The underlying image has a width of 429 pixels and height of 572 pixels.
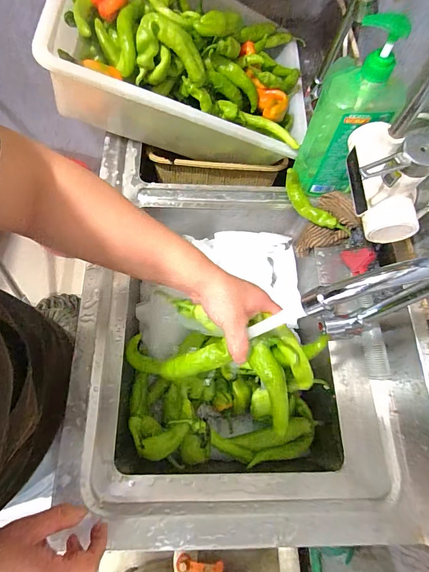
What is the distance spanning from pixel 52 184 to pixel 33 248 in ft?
3.721

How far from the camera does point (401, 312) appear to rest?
539 mm

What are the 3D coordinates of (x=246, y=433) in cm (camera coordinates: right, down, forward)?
(5.0, 23.2, 59.8)

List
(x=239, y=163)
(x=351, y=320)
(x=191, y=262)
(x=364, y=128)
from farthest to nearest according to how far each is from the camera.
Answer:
(x=239, y=163), (x=351, y=320), (x=364, y=128), (x=191, y=262)

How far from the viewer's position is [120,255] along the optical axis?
35.8cm

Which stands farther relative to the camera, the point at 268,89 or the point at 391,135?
the point at 268,89

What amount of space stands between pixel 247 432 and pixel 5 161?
517 mm

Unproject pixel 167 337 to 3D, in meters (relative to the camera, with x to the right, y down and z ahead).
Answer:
(-0.088, 0.089, 0.654)

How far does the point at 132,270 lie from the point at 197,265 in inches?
2.78

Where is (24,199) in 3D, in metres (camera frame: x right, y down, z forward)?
(-0.174, -0.080, 0.307)

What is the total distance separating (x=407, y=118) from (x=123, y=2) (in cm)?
45.9

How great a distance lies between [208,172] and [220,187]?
0.084 metres

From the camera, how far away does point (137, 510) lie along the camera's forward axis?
0.466 m

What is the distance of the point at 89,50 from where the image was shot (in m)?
0.557

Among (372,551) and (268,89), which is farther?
(372,551)

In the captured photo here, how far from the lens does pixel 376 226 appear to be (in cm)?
41.4

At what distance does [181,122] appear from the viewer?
1.809ft

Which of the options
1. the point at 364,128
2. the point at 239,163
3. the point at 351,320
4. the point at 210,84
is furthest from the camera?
the point at 239,163

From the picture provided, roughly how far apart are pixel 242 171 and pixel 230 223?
0.356ft

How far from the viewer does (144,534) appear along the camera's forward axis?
1.495 ft

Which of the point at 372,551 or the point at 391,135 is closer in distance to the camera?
the point at 391,135

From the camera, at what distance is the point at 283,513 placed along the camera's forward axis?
478 millimetres

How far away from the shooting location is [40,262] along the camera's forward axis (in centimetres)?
130.1
